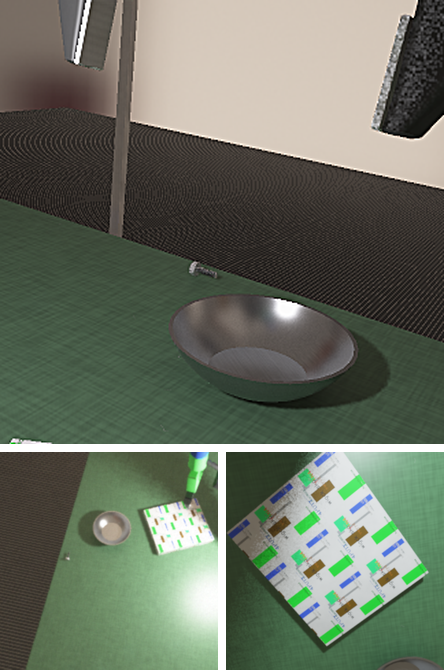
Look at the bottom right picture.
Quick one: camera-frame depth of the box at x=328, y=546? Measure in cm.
It's roughly 29.9 centimetres from the lens.
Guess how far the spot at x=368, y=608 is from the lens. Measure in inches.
The depth is 12.6 inches.
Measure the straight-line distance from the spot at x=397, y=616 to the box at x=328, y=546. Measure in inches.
Best guess: 6.2 inches.
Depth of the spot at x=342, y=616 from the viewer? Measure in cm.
Somewhere near 32.0 centimetres.
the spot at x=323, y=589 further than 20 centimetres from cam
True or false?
True.
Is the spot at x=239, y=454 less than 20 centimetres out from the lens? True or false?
False.
